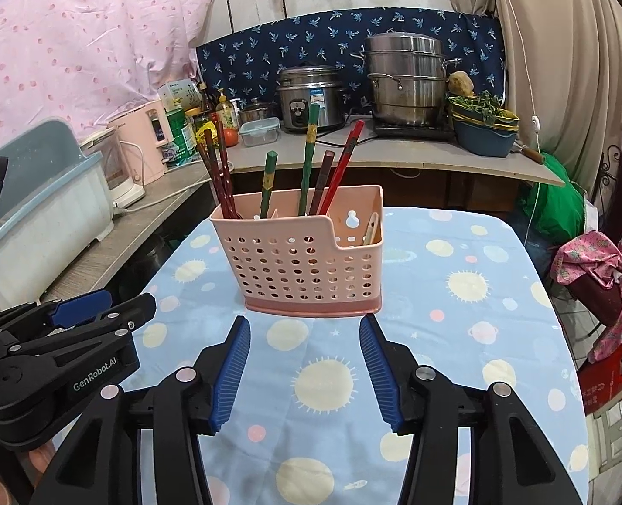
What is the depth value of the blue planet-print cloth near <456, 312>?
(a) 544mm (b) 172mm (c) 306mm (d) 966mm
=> (c)
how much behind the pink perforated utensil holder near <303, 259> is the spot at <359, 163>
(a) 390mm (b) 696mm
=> (a)
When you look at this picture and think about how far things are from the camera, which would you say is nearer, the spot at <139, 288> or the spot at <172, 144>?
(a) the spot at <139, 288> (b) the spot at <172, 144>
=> (a)
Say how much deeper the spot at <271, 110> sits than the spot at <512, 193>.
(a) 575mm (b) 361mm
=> (b)
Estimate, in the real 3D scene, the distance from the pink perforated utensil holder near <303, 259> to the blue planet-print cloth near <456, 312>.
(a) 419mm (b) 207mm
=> (b)
